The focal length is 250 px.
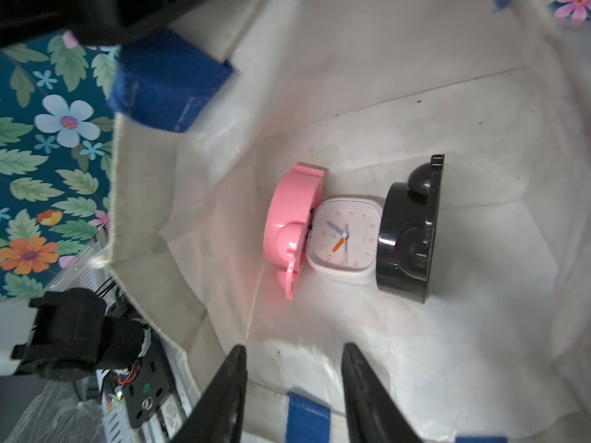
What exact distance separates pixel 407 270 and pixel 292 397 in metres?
0.14

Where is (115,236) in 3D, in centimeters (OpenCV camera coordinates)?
(-8.5, 0.6, 11.4)

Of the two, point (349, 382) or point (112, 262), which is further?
point (112, 262)

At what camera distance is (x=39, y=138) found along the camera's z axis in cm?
43.4

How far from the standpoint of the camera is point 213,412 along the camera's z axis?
0.07m

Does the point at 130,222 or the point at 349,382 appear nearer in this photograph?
the point at 349,382

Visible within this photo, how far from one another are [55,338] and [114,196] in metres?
0.28

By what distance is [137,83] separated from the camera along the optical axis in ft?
0.29

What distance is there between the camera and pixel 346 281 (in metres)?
0.28

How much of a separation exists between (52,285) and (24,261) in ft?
0.25

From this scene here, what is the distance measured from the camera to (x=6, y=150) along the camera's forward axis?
0.42m

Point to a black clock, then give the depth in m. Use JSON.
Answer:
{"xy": [408, 238], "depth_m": 0.197}

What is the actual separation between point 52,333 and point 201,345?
235 millimetres

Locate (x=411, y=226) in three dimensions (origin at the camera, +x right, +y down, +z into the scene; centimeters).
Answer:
(9.1, 0.3, 20.1)

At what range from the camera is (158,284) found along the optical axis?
0.460 feet

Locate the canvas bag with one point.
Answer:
(419, 96)

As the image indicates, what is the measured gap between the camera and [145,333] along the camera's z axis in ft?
1.24

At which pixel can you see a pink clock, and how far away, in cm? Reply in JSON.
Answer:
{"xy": [291, 230], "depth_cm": 24.1}

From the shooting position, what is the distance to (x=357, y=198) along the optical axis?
294mm

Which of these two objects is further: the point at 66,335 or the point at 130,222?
the point at 66,335
